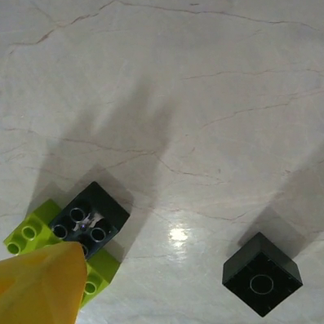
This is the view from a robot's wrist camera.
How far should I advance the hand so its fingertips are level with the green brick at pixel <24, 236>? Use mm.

about 72 mm

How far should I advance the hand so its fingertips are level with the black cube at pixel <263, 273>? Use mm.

about 58 mm

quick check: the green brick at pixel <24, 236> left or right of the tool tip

left

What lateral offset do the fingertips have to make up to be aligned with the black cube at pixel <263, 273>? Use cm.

3.1 cm to the right

